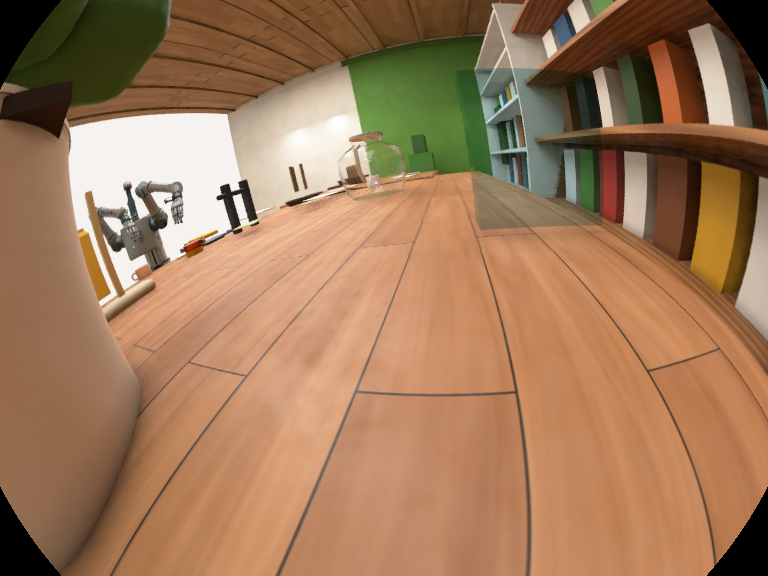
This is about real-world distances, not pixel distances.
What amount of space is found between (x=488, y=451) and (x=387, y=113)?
4.274 m

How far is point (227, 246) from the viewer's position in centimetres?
96.6

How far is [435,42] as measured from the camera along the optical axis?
8.607ft

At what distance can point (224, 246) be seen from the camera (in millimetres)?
995

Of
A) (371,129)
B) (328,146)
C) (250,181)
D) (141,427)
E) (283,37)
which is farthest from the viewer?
(250,181)

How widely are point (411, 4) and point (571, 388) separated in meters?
3.578

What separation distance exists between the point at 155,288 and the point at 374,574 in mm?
977

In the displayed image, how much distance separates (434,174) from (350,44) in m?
2.607

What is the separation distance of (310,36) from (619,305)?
12.825 feet

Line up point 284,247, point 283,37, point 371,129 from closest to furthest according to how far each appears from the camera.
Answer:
point 284,247
point 283,37
point 371,129

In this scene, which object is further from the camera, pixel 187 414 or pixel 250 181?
pixel 250 181

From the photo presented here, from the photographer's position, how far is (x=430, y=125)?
3.338m

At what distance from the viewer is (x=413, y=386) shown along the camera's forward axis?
0.556ft

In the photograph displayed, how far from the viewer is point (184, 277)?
655 mm

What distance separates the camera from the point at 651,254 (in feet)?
1.985

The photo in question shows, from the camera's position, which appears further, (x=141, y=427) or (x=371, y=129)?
(x=371, y=129)

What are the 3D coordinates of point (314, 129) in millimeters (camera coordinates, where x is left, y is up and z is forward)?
(1170, 2668, 3723)

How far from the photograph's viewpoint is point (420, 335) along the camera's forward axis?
0.721 feet

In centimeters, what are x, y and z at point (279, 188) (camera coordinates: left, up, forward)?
(195.5, 186.2, 436.9)

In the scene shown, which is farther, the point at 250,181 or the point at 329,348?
the point at 250,181

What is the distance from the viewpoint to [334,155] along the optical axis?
3.888 m

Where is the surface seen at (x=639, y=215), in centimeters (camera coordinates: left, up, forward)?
(-114.0, 32.3, 72.9)

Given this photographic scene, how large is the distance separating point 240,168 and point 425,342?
5606 mm
